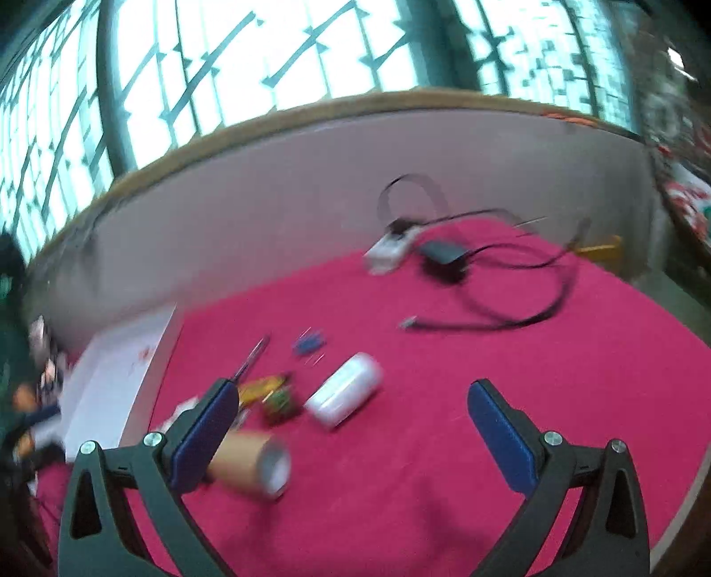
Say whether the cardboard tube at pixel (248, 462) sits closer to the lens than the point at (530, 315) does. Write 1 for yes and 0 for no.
1
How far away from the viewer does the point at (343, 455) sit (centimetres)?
around 17.6 centimetres
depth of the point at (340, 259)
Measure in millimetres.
around 456 millimetres
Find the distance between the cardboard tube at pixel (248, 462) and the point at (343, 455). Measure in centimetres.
around 7.3 centimetres
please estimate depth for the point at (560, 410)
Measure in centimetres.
around 15.4 centimetres
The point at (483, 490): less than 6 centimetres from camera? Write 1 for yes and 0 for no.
0
